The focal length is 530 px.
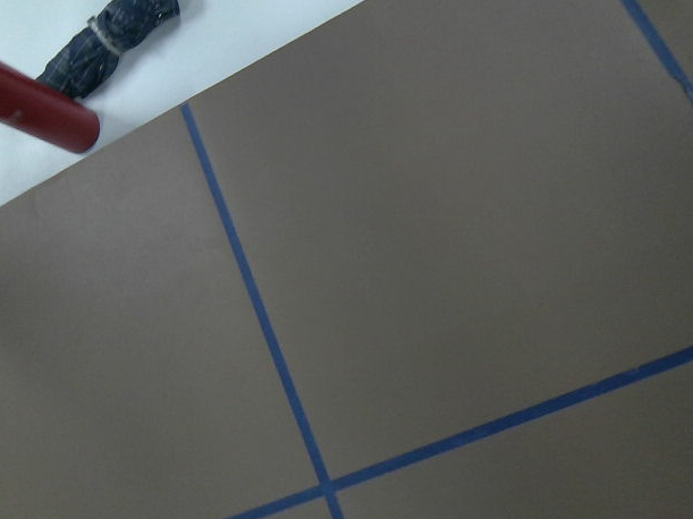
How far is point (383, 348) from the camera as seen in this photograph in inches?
17.82

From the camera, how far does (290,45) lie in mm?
514

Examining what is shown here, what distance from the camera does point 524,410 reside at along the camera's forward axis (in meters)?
0.42

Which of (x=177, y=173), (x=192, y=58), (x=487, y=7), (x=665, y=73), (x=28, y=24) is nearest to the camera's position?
(x=665, y=73)

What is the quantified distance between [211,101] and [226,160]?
65 mm

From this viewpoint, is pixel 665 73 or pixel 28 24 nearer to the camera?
pixel 665 73

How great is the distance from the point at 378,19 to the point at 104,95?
1.266 ft

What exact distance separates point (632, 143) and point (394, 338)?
0.25 meters

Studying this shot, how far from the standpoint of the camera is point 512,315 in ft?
1.41

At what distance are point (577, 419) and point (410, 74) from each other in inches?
12.76

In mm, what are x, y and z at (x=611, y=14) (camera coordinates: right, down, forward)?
(220, -204, 436)

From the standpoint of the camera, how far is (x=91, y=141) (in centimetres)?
66.7

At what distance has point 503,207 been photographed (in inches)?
17.35

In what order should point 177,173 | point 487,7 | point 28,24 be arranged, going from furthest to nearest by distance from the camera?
1. point 28,24
2. point 177,173
3. point 487,7

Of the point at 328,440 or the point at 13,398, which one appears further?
the point at 13,398

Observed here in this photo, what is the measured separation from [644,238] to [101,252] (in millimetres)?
501

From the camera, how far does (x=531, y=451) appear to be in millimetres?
412

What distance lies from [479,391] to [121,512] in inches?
14.02

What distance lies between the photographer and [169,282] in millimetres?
517

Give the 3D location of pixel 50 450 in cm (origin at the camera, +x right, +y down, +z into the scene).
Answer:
(-29.8, 19.3, 53.0)

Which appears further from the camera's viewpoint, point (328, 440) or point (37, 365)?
point (37, 365)

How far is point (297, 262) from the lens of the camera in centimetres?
48.4

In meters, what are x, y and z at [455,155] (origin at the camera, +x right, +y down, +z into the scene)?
(0.094, -0.090, 0.457)
